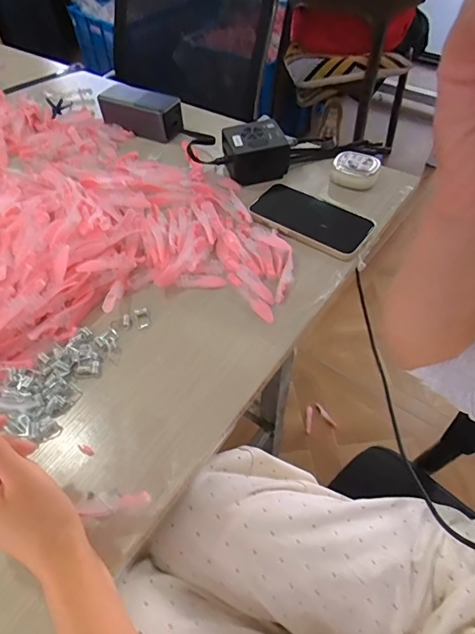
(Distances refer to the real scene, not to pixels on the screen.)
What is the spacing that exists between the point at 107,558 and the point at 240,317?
0.791ft

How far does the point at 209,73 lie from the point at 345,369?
4.381ft

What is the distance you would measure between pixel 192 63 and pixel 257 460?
5.793ft

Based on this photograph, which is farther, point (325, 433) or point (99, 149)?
point (325, 433)

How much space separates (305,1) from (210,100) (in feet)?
2.121

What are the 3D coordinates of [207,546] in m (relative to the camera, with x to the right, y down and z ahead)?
(-0.026, 0.198, 0.365)

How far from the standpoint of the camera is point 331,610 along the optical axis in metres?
0.385

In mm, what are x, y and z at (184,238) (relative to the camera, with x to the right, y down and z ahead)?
(-60, -89, 483)

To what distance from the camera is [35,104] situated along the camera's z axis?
2.342ft

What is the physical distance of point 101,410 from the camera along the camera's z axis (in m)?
0.379

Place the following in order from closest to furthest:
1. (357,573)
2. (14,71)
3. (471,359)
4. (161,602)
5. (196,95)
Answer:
(471,359)
(161,602)
(357,573)
(14,71)
(196,95)

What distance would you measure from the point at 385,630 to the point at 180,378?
29.6 centimetres

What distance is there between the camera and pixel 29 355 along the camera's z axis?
0.410 m

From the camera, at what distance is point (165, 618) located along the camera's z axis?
1.104ft

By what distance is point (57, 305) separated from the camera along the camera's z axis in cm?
43.2

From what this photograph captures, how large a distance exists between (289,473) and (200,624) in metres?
0.173

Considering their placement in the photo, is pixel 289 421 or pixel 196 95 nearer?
pixel 289 421

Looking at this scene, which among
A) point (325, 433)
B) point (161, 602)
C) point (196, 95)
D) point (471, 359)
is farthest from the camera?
point (196, 95)

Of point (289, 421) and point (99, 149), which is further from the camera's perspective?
point (289, 421)

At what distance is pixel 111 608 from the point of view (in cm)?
26.8

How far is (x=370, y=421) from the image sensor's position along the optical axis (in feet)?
3.765

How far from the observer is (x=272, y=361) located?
0.410 m

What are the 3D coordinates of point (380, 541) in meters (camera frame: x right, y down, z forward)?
(0.139, 0.218, 0.414)
